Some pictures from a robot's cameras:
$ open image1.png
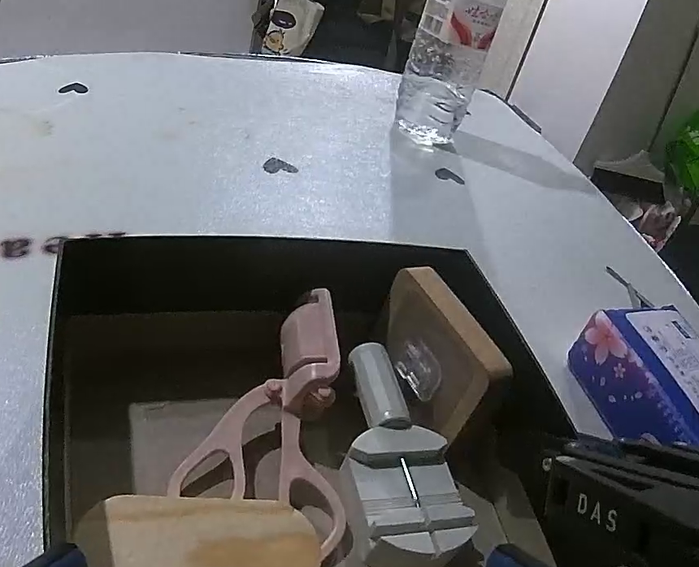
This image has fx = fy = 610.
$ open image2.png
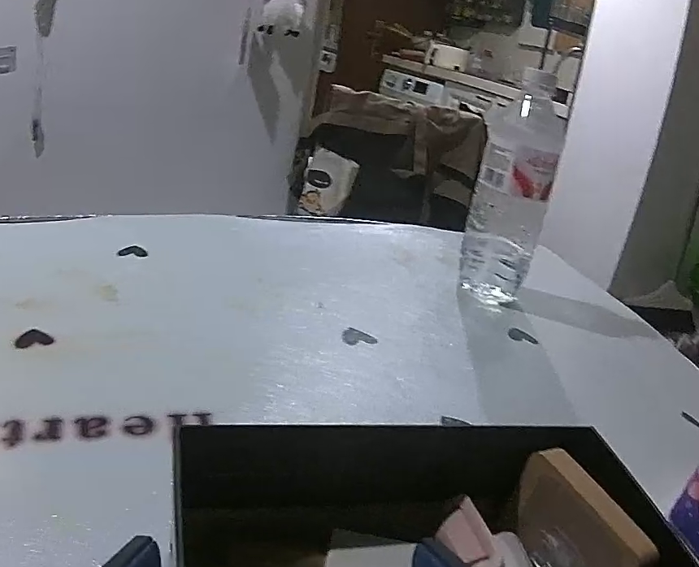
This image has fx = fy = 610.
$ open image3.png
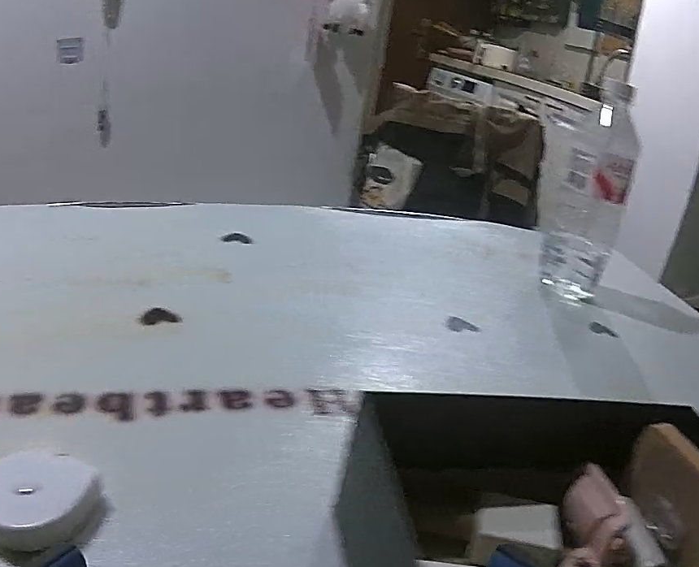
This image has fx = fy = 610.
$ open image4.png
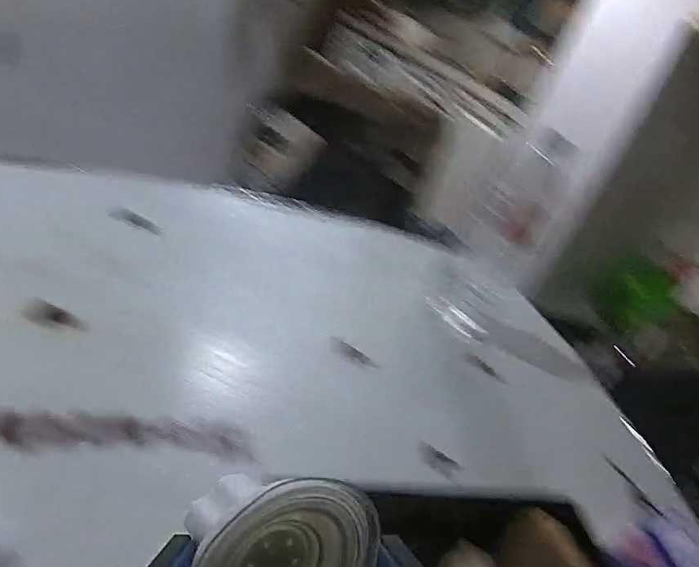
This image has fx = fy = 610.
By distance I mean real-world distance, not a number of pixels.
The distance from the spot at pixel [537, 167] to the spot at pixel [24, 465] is 50.1 cm.
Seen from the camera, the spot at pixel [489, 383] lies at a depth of 55.5 cm.
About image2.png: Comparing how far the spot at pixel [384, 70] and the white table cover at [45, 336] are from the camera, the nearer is the white table cover at [45, 336].
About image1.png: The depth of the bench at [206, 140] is 47.1 cm.
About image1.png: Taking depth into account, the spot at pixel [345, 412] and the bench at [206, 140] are 28.1 cm apart.
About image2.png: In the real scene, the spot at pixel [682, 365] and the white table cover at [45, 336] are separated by 56.7 cm, point to point.
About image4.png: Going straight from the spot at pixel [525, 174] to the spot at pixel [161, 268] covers 34.6 cm.
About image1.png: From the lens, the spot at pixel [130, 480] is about 22.6 cm away.
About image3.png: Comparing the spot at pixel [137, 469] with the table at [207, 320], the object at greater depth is the table at [207, 320].
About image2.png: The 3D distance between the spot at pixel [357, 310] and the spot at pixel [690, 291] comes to 173.9 cm.
